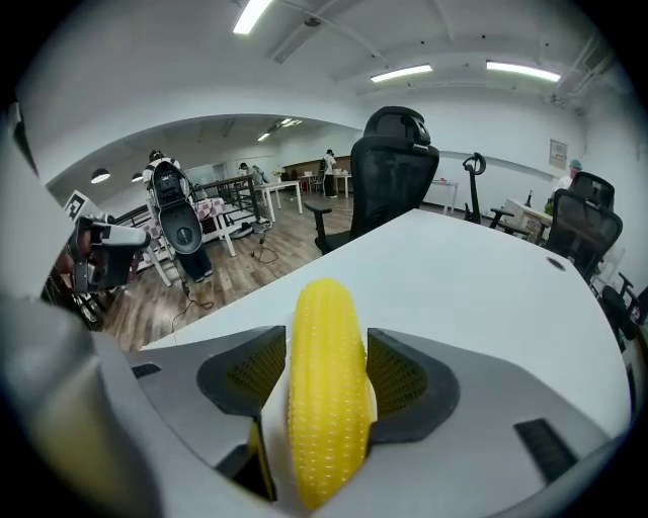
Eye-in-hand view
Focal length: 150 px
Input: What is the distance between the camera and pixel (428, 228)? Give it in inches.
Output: 14.0 in
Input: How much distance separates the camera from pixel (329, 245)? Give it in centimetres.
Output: 91.0 cm
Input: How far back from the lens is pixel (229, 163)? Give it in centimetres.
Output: 485.4 cm
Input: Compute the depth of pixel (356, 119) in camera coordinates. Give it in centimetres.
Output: 350.6 cm
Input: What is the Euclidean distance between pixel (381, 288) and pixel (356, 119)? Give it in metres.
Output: 5.172 m
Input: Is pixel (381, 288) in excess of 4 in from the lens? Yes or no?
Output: yes
